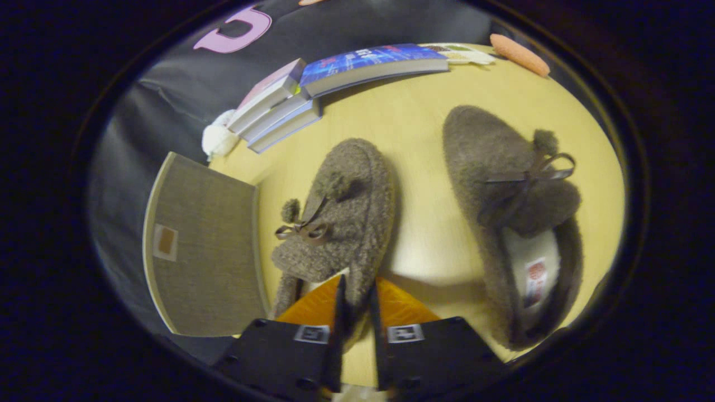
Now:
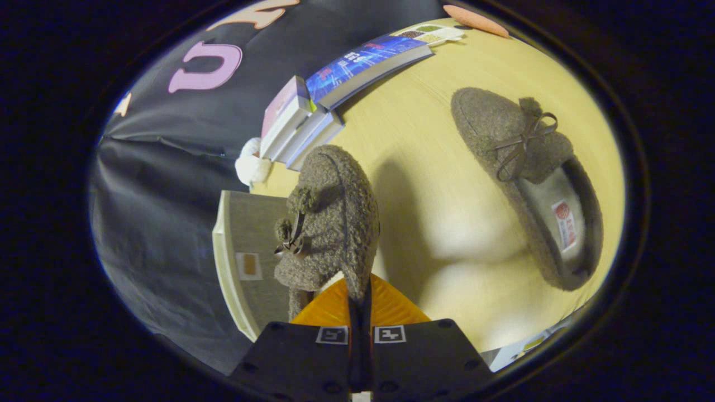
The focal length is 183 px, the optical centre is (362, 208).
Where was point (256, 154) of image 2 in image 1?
[225, 125]
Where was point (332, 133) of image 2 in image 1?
[306, 122]
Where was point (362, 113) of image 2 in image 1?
[344, 109]
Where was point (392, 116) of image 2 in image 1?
[373, 119]
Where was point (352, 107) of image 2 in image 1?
[338, 101]
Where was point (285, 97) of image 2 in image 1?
[278, 75]
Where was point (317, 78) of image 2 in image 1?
[317, 64]
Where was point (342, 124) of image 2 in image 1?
[319, 115]
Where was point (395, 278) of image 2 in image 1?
hidden
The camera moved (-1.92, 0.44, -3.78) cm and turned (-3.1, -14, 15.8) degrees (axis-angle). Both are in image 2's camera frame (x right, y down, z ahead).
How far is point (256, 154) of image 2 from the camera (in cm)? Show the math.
In image 1: (225, 125)
Lens distortion: too large to triangulate
Estimated depth ≈ 48.8 cm
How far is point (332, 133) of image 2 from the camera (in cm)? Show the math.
In image 1: (306, 122)
Lens distortion: too large to triangulate
Estimated depth ≈ 32.7 cm
